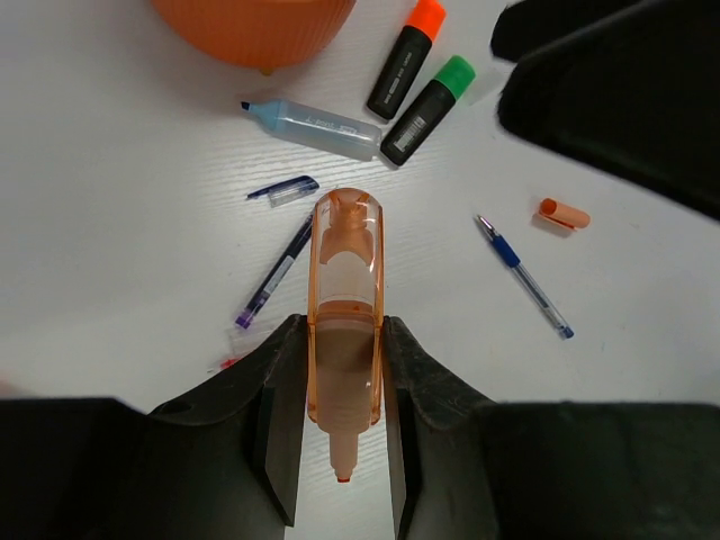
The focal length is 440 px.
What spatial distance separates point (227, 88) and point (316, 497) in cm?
29.6

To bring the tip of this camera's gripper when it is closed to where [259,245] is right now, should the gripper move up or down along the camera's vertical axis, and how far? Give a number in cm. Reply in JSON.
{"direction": "up", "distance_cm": 3.7}

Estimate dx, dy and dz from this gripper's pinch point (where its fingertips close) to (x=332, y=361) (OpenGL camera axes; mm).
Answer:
(-2, -6, 36)

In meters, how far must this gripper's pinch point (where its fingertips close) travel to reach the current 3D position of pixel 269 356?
0.05

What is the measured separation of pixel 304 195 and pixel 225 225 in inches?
2.36

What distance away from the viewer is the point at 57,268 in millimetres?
266

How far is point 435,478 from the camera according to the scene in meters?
0.03

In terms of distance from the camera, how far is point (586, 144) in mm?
76

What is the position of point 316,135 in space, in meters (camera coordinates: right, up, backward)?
(-0.034, 0.102, -0.317)

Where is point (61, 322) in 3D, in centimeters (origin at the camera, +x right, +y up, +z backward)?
(-18.3, -2.8, -26.4)

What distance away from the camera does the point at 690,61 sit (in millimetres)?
67

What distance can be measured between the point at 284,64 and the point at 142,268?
0.541ft

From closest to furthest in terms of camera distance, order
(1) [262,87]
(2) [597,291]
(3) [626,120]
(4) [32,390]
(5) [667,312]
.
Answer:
(3) [626,120] < (4) [32,390] < (1) [262,87] < (2) [597,291] < (5) [667,312]

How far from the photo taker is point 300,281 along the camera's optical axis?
1.030 feet

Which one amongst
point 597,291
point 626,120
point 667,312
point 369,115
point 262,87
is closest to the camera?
point 626,120

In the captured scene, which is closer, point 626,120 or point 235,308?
point 626,120

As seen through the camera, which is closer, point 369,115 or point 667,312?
point 369,115

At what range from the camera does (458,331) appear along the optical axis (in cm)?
35.3

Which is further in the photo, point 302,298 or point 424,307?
point 424,307

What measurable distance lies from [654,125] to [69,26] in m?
0.34

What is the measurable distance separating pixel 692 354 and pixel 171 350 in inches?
18.91

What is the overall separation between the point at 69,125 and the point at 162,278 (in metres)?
0.11

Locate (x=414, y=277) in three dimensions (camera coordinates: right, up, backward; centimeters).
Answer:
(4.0, -0.1, -34.4)

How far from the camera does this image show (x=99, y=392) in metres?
0.27

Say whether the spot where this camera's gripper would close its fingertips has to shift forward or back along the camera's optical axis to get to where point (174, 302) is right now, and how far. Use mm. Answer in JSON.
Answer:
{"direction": "forward", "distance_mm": 137}

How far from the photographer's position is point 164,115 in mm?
292

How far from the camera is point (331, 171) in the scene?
32.7 centimetres
